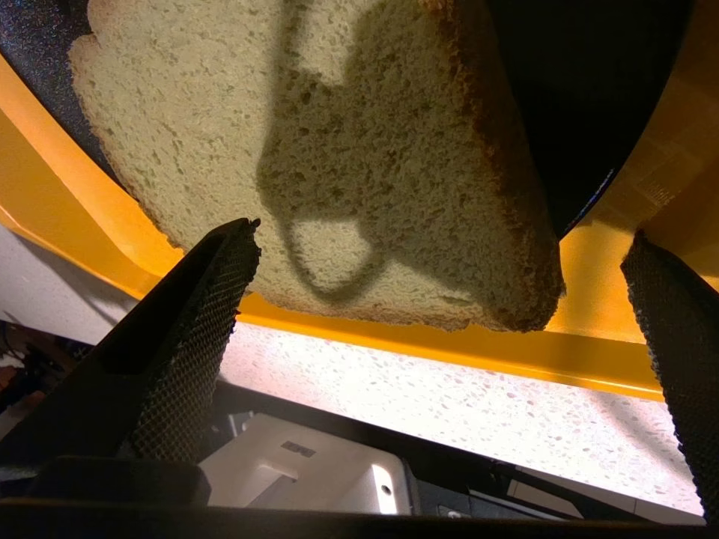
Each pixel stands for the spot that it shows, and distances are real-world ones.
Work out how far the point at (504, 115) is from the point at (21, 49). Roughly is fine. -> Approximately 17 cm.
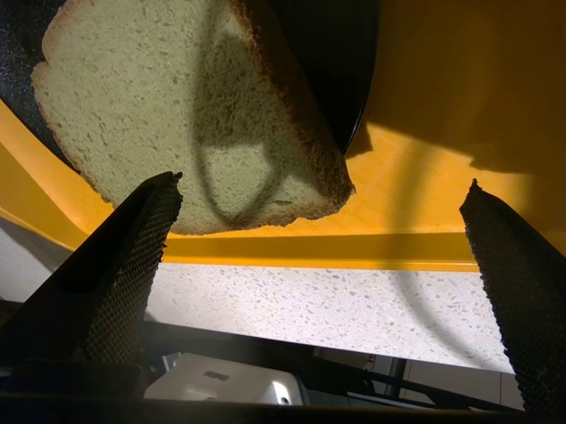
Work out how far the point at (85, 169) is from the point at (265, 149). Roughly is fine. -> Approximately 12 cm.
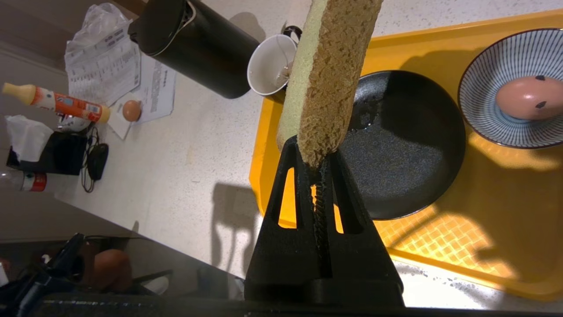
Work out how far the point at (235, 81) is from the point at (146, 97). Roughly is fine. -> Approximately 40 cm.
